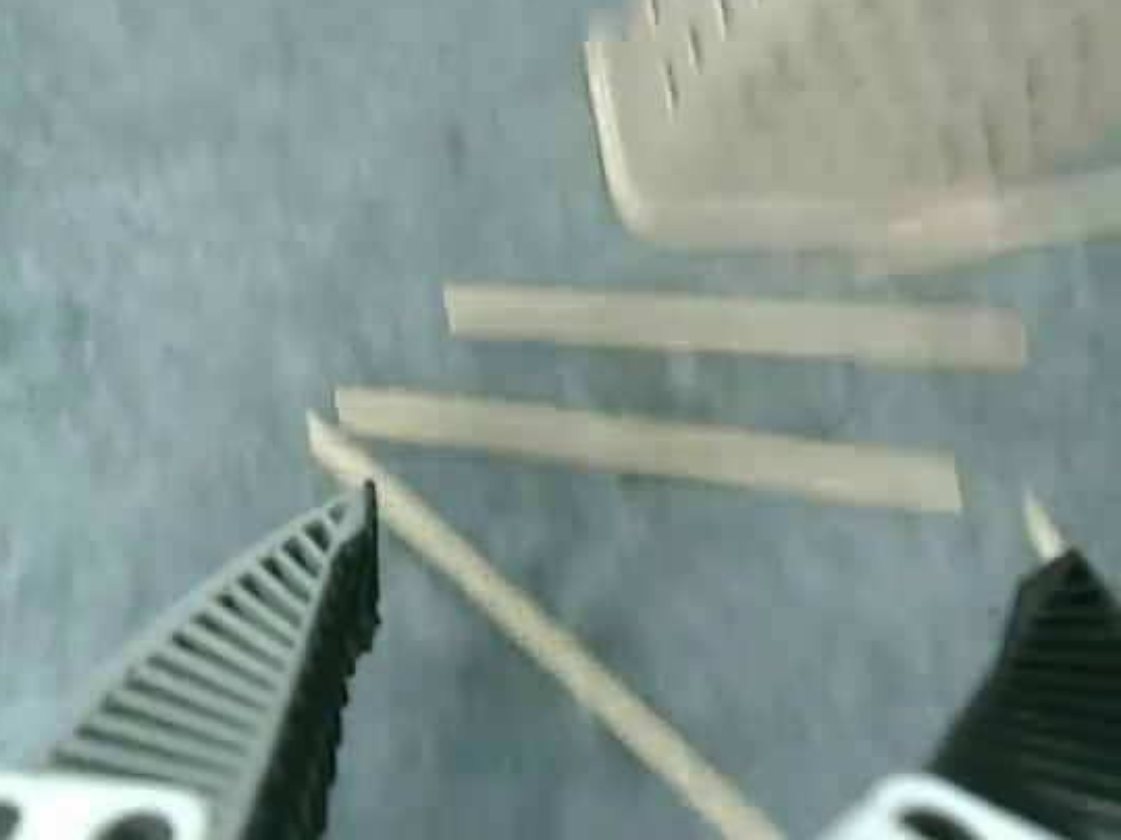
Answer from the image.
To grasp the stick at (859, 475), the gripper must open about 1.4 centimeters.
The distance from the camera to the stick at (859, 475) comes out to 27.9 centimeters.
